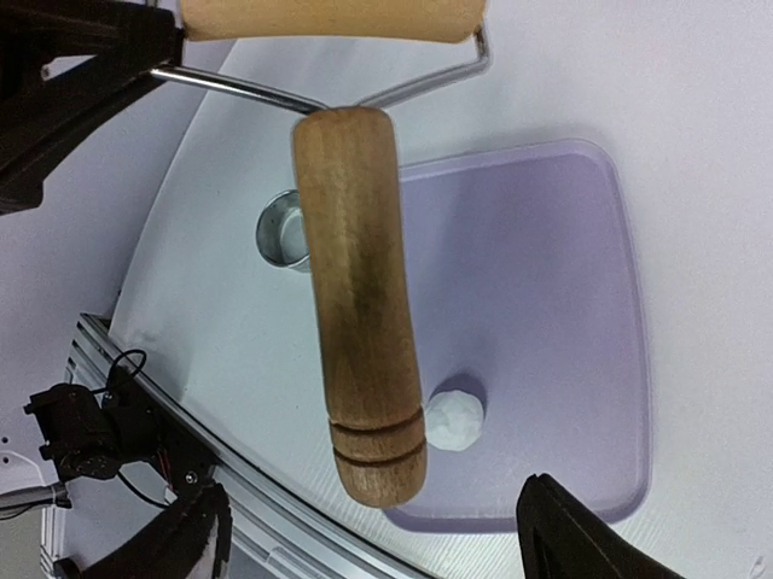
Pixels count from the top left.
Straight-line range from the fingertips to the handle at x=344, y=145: 8.5 cm.
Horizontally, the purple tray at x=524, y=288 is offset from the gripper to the right.
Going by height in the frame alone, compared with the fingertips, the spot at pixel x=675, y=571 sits lower.
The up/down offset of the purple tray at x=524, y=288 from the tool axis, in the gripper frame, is 5.0 cm down.
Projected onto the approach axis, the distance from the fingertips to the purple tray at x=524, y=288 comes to 21.7 cm.
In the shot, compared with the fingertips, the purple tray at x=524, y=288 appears higher.
